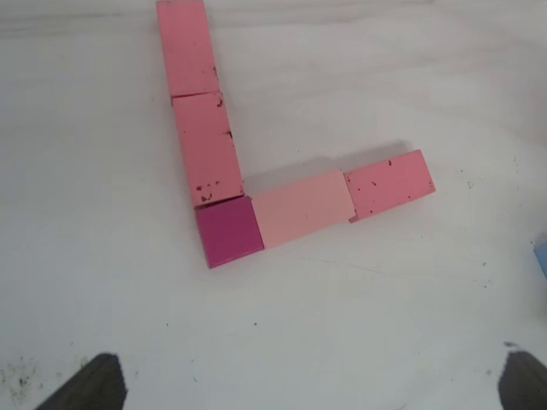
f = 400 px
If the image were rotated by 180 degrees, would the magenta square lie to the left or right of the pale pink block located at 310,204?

right

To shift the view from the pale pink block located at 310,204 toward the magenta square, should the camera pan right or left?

left

